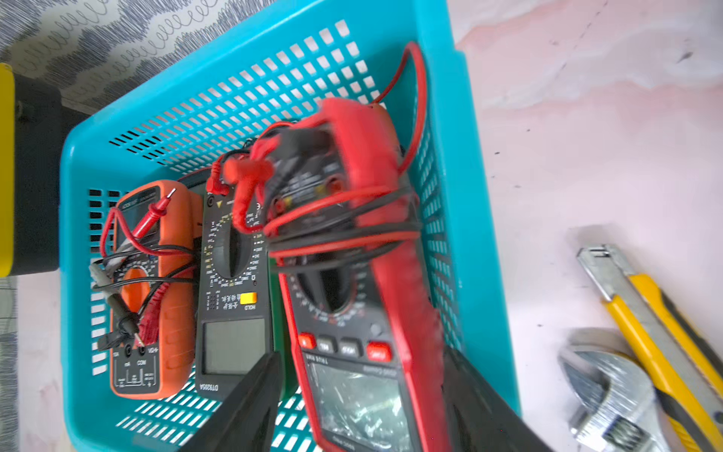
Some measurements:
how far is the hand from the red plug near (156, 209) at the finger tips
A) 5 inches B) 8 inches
B
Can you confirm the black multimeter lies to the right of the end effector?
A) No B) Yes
A
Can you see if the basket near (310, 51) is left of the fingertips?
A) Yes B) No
A
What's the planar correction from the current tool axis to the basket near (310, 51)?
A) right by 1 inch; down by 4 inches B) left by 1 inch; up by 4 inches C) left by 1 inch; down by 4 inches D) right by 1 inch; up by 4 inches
B
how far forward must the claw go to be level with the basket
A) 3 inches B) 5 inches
B
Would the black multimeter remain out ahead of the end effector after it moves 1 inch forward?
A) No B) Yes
B
